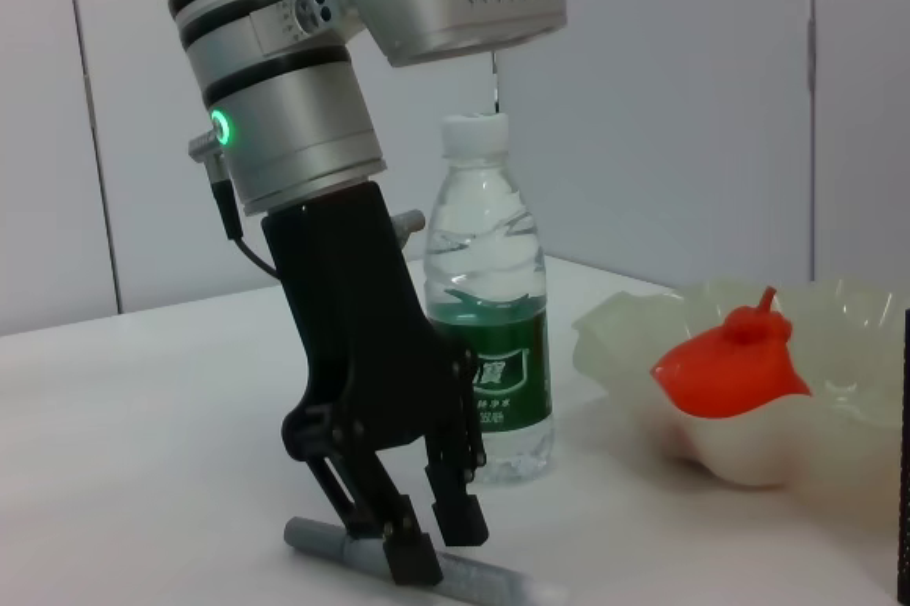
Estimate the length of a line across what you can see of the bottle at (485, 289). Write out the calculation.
True span: about 18.0 cm
Edge pixels: (476, 114), (495, 481)
Span in pixels = sqrt((495 - 476)^2 + (481 - 114)^2) = 367 px
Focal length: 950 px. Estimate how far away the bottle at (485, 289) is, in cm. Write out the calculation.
Distance from the camera = focal length * true span / span in pixels = 950 * 18.0 / 367 = 46.6 cm
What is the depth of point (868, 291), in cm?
56.5
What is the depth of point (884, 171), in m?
0.616
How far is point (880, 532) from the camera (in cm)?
40.6
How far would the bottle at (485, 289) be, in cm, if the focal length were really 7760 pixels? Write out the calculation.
Distance from the camera = focal length * true span / span in pixels = 7760 * 18.0 / 367 = 380.6 cm
